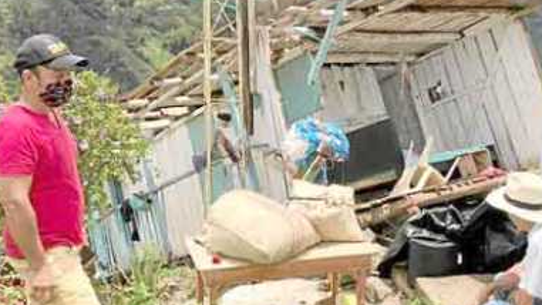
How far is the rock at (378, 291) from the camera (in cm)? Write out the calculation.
Edge pixels: (365, 292), (394, 293)
Real size ~ 28.1 cm
Size in the image = sqrt((394 - 365)**2 + (293 - 292)**2) = 29 px
Focal length ~ 740 px
Distance from the camera = focal length * real size / size in the image = 740 * 28.1 / 29 = 717.0 cm
